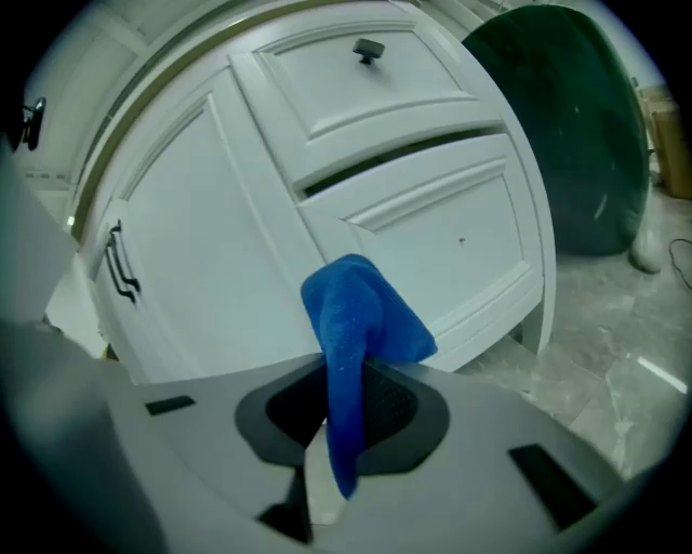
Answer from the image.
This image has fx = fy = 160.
[request] Find the depth of the blue cloth. No need to be exact. Not visible? Then just say 'missing'.
[reply] 95 millimeters.
